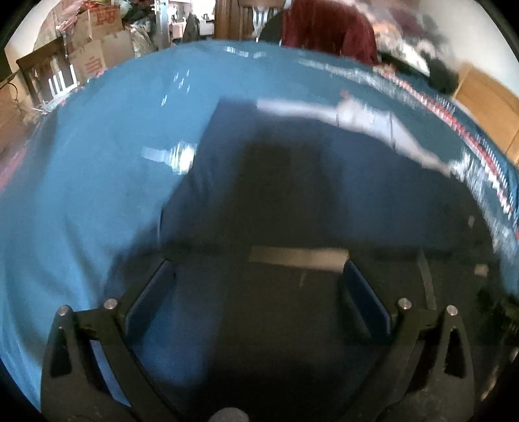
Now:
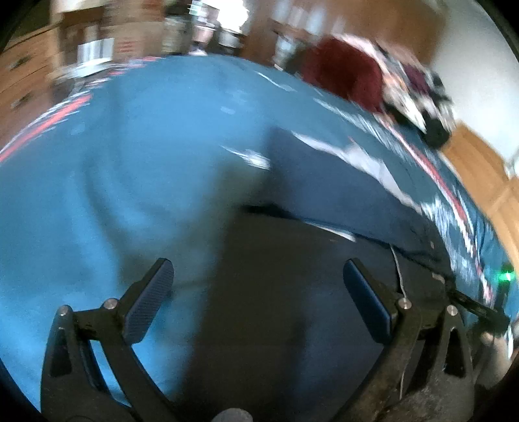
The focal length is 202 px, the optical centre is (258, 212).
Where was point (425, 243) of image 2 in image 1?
[458, 222]
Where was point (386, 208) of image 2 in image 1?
[403, 183]
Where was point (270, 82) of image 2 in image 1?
[235, 55]
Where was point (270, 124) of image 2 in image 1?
[218, 101]
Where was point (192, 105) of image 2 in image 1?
[123, 111]
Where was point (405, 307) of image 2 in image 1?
on the gripper
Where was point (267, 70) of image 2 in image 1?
[237, 44]
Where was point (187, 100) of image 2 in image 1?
[119, 107]
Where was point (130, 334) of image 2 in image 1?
on the gripper
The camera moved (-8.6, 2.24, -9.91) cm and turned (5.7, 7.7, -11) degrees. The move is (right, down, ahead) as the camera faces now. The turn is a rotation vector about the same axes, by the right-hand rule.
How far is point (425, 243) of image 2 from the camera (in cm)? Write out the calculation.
In image 1: (458, 222)
Lens distortion: too large to triangulate
Depth by eye ~ 30.2 cm
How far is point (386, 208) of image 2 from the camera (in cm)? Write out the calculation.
In image 1: (403, 183)
Lens distortion: too large to triangulate
Depth by eye ~ 31.1 cm
